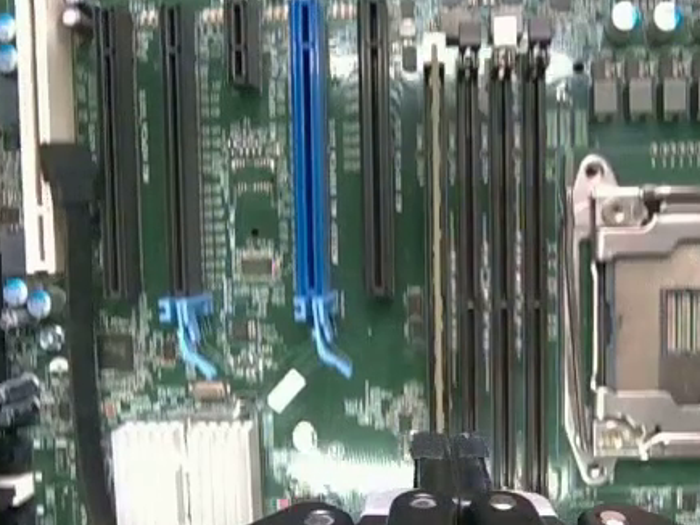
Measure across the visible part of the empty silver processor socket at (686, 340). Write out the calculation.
Physical size ≈ 8.4 cm
Edge pixels: (684, 187), (689, 458)
Size in the image = sqrt((689 - 684)^2 + (458 - 187)^2) = 271 px
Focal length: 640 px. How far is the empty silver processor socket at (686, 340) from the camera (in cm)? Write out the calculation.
Depth = focal length * physical size / size in the image = 640 * 8.4 / 271 = 19.8 cm
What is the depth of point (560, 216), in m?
0.20
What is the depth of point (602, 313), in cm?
19.7
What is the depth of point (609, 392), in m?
0.20
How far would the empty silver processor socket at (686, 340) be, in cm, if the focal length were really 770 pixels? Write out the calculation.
Depth = focal length * physical size / size in the image = 770 * 8.4 / 271 = 23.9 cm
